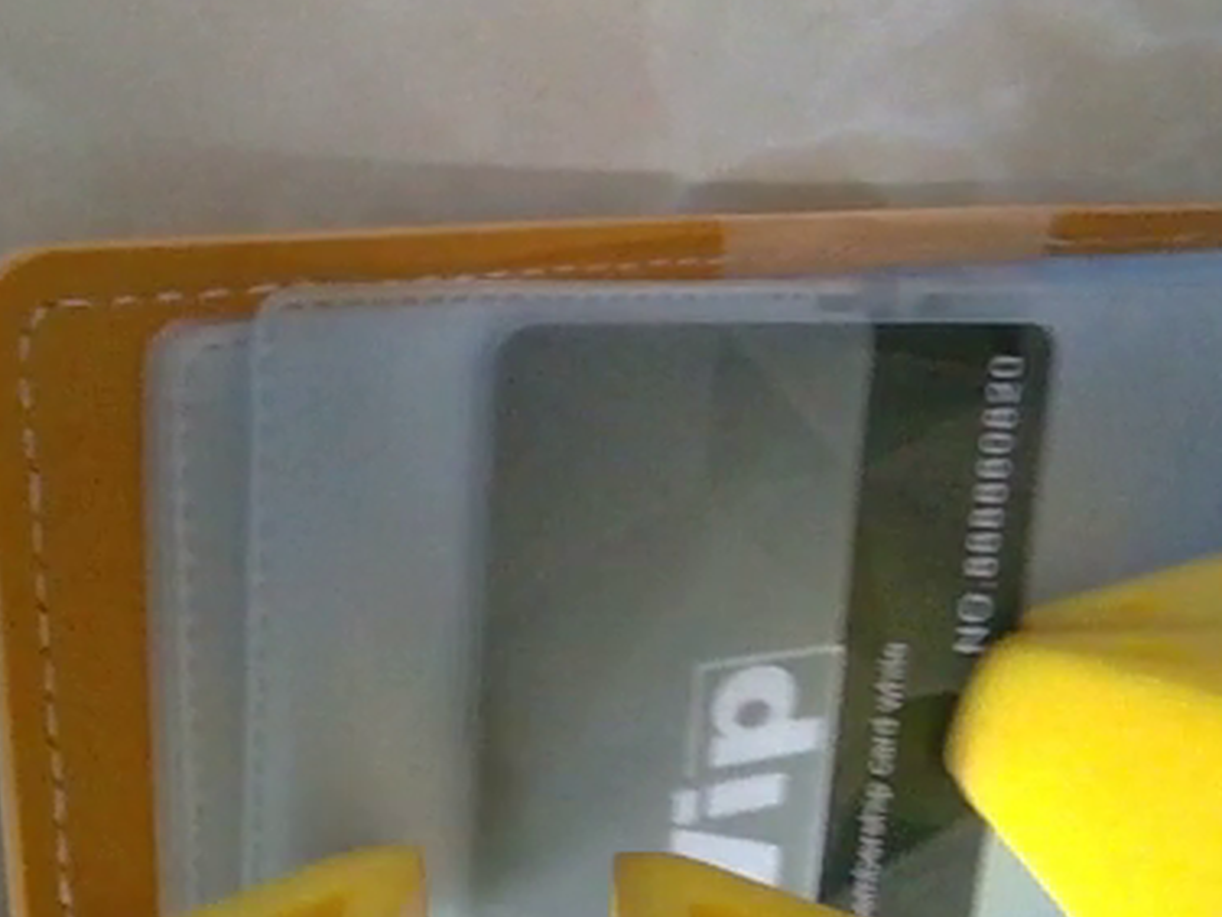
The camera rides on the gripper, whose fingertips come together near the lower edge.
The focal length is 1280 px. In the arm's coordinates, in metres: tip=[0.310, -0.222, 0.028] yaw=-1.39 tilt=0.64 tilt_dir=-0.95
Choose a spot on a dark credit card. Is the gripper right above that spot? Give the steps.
Dark credit card: at (791, 534)
Where the gripper would land: (477, 878)
Offset right in the picture ≈ 0.029 m
Offset up in the picture ≈ 0.023 m
Picture right, in the arm's axes = (cos(yaw), sin(yaw)) = (cos(-1.39), sin(-1.39)) = (0.180, -0.984)
Picture up, in the arm's axes = (-sin(yaw), cos(yaw)) = (0.984, 0.180)
Move = offset right × picture right + offset up × picture up = 0.029 × (0.180, -0.984) + 0.023 × (0.984, 0.180) = (0.028, -0.024) m
New position = tip + move = (0.310, -0.222) + (0.028, -0.024) = (0.338, -0.246) m
Distance to move = √(0.028² + (-0.024)²) = 0.037 m
Lined up (within 0.02 m)? 0.037 ≥ 0.02, so no
